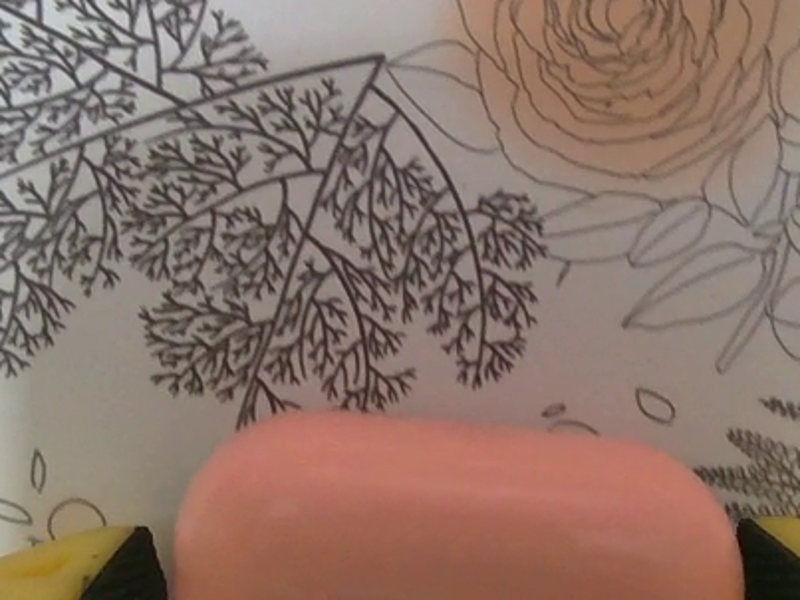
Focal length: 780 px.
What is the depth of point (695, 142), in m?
0.090
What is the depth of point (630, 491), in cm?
8.0
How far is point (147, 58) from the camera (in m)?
0.089
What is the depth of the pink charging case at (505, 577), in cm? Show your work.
True size ≈ 6.0 cm
Edge pixels: (175, 577), (741, 577)
Size in pixels = 741 − 175 = 566 px
Depth = focal length × true size / size in pixels = 780 × 6.0 / 566 = 8.3 cm
